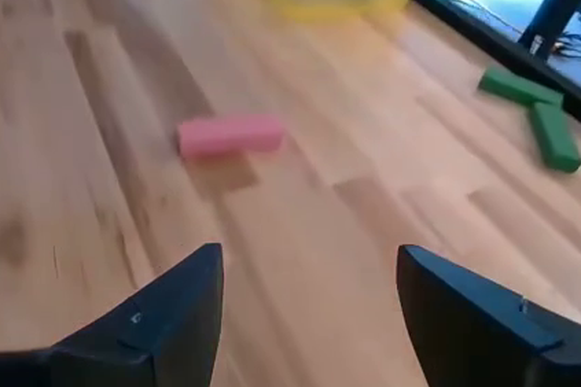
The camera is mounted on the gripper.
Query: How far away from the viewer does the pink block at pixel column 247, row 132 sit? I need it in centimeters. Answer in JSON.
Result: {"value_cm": 31.8}
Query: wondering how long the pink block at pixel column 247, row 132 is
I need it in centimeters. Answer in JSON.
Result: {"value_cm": 7.5}
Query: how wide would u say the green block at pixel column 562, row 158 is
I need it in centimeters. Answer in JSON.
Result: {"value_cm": 2.9}
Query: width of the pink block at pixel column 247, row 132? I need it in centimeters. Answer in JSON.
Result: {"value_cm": 2.5}
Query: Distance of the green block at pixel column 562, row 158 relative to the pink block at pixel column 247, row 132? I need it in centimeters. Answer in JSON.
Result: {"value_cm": 25.4}
